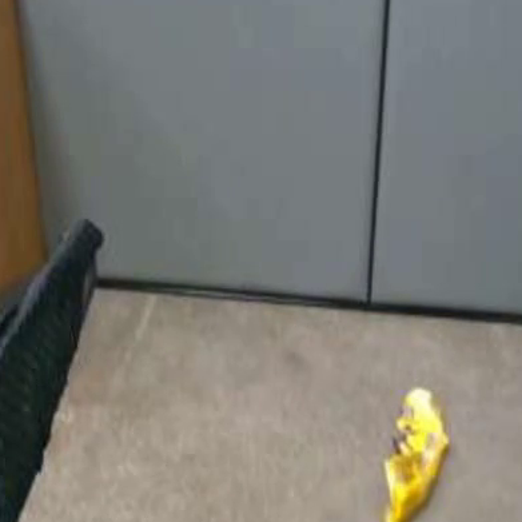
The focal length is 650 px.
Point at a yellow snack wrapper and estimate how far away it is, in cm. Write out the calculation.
Position in the image: (413, 467)
Edges: (391, 456), (438, 469)
Size in the image = sqrt((438 - 391)^2 + (469 - 456)^2) = 49 px
Real size ≈ 5.9 cm
Depth = focal length * real size / size in the image = 650 * 5.9 / 49 = 78.3 cm
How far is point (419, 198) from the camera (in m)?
1.046
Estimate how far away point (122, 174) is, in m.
1.059
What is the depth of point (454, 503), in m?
0.789
